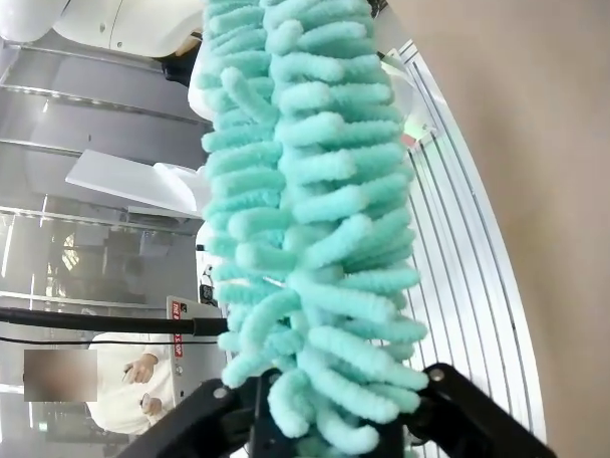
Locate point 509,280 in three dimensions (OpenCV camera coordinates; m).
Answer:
(0.294, 0.073, 0.459)

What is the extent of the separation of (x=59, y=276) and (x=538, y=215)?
2.837m

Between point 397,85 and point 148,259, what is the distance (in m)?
2.598

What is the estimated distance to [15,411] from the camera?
1582 mm

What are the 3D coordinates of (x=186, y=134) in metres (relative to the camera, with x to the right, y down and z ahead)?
(-1.171, -0.938, 3.350)

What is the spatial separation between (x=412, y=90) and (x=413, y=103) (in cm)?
3.2

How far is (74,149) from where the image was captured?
102.58 inches

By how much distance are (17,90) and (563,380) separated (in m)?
3.705

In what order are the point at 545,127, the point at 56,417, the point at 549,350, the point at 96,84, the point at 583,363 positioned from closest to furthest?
the point at 583,363 < the point at 549,350 < the point at 545,127 < the point at 56,417 < the point at 96,84

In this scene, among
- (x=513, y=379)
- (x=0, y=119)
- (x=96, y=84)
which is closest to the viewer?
(x=513, y=379)

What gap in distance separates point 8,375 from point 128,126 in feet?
7.755

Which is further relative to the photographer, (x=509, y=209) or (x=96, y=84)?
(x=96, y=84)

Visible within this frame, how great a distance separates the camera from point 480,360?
48.1 cm

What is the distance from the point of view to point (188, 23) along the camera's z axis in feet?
1.445

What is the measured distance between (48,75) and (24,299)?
202.9cm

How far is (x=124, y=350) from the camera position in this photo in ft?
4.161

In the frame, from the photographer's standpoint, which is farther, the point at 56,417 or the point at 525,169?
the point at 56,417

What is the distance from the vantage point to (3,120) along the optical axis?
85.24 inches

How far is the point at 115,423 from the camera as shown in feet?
3.777

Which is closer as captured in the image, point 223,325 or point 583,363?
point 583,363

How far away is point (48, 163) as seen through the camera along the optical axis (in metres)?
2.445

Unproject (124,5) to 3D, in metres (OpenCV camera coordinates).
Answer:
(-0.243, -0.304, 0.380)

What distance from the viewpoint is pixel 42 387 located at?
1.008m
